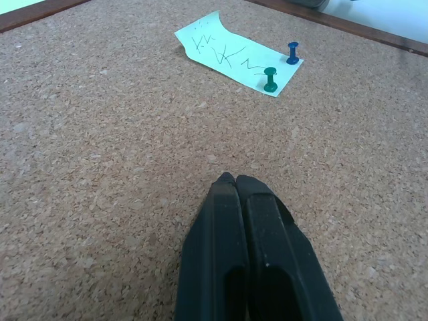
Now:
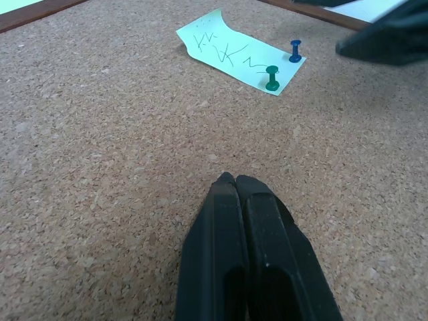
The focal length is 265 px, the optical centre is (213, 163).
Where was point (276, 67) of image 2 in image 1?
[274, 69]
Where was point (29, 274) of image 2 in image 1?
[27, 275]
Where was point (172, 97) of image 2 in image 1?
[171, 99]
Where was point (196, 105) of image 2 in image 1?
[195, 107]
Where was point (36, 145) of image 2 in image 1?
[34, 146]
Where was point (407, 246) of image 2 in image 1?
[406, 245]
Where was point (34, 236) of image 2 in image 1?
[33, 237]
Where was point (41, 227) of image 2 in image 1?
[40, 228]
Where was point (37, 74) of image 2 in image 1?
[35, 75]
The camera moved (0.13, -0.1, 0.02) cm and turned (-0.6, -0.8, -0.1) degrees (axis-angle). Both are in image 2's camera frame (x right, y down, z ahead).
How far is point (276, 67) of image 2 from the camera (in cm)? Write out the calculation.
Match in image 1: (274, 69)
Lens distortion: small
Corrected for the turn = (274, 69) rotated by (0.6, 0.8, 0.1) degrees = (278, 66)
Parallax in x = 278 - 276 = 2 px, too small to triangulate
Depth ≈ 14.7 cm
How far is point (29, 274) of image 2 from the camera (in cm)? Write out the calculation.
Match in image 1: (27, 275)
Lens distortion: small
Corrected for the turn = (27, 275) rotated by (0.6, 0.8, 0.1) degrees = (33, 270)
Parallax in x = 33 - 29 = 4 px, too small to triangulate
Depth ≈ 8.1 cm
